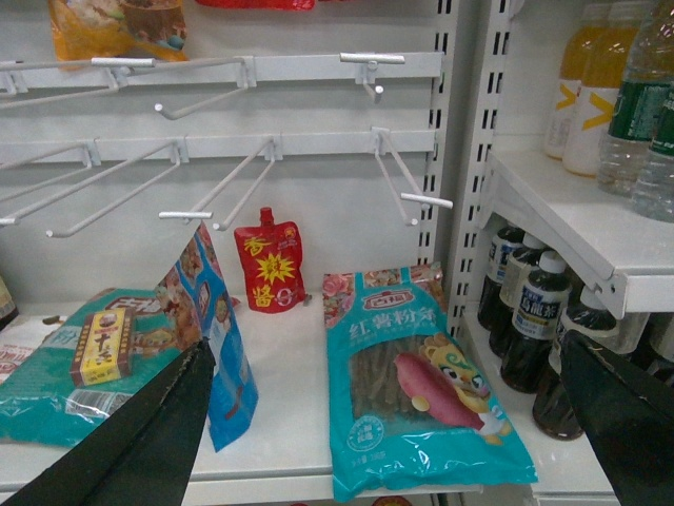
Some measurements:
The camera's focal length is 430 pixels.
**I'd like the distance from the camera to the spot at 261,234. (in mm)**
640 mm

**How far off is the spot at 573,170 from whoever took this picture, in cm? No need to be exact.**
53 cm

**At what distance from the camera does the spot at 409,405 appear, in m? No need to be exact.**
0.47 m

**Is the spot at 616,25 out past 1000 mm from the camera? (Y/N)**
N

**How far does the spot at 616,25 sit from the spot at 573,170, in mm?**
160 mm

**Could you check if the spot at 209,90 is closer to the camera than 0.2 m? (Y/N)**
N

